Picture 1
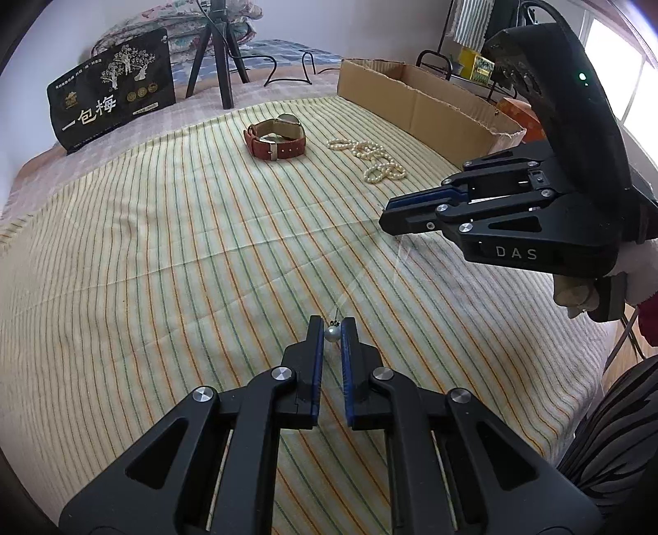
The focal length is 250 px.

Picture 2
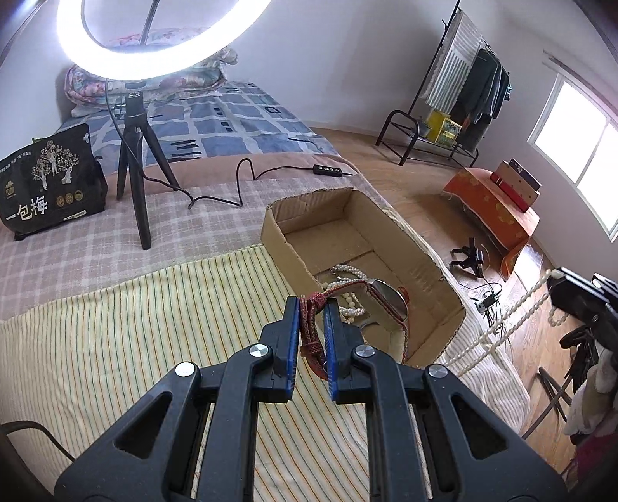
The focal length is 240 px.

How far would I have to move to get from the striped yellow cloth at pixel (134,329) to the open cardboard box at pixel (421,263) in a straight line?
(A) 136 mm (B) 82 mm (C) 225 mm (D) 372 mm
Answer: (D) 372 mm
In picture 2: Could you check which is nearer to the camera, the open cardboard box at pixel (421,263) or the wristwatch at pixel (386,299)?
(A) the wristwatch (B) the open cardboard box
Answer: (A) the wristwatch
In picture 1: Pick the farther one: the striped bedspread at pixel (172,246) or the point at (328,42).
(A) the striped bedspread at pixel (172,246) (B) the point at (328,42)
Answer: (B) the point at (328,42)
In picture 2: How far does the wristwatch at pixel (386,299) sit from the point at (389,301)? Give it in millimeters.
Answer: 2 mm
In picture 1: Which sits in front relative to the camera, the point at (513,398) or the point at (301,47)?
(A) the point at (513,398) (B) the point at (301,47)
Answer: (A) the point at (513,398)
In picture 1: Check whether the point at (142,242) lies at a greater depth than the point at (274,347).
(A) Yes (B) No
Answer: (A) Yes
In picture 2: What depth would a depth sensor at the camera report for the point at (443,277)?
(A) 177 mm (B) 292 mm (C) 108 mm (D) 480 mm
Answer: (B) 292 mm
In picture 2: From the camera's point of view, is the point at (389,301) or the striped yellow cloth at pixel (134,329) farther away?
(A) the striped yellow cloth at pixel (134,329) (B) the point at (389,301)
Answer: (A) the striped yellow cloth at pixel (134,329)
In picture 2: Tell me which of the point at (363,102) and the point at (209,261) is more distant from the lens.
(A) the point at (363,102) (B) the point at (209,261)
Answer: (A) the point at (363,102)
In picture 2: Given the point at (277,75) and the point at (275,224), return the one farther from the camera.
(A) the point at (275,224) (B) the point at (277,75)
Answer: (B) the point at (277,75)
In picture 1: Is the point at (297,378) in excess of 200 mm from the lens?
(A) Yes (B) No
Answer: (B) No
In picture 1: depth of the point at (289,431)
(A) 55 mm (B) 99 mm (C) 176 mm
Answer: (B) 99 mm
